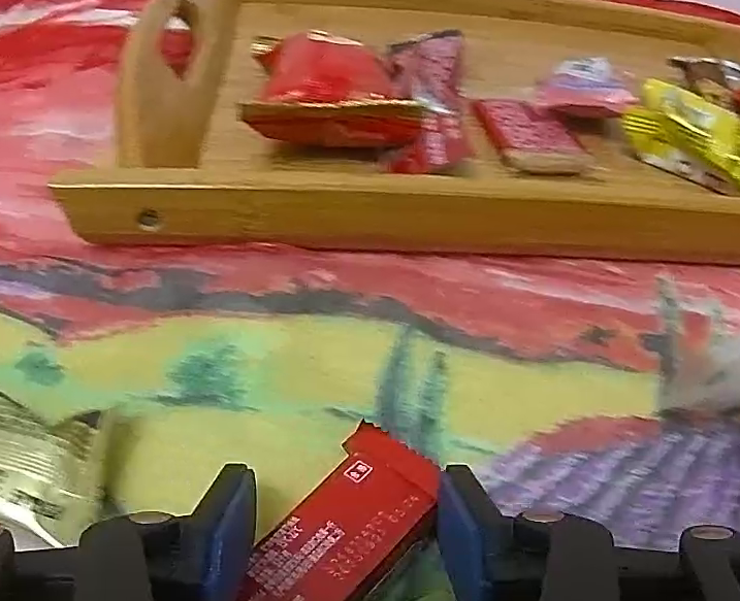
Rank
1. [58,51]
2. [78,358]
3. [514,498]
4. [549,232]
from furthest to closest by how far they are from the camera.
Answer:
1. [58,51]
2. [549,232]
3. [78,358]
4. [514,498]

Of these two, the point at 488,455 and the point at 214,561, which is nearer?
the point at 214,561

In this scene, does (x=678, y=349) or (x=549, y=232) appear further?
(x=549, y=232)

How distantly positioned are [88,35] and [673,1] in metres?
0.53

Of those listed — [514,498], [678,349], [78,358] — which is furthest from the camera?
[678,349]

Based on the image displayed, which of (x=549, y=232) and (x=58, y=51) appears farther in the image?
(x=58, y=51)

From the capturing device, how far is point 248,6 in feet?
1.38

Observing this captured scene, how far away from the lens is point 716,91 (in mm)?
346

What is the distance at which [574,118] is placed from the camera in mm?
328

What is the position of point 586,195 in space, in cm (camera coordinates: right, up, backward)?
(7.1, 3.4, -24.4)

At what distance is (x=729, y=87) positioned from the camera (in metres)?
0.35

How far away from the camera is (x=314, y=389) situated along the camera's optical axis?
8.14 inches

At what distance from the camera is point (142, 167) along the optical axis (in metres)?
0.24

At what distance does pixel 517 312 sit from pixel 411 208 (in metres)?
0.05

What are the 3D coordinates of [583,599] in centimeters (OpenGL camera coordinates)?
(2.4, -3.3, -7.9)

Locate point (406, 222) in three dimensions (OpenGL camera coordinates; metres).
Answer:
(0.011, 0.025, -0.244)

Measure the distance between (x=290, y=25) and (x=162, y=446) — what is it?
0.29 metres

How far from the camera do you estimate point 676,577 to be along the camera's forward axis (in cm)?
9.1

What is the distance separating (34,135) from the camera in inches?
12.10

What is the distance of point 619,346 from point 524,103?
13.7 cm

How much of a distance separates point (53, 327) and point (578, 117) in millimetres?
236

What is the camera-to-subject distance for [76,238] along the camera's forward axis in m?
0.25

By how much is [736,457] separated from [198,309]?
16.4 cm
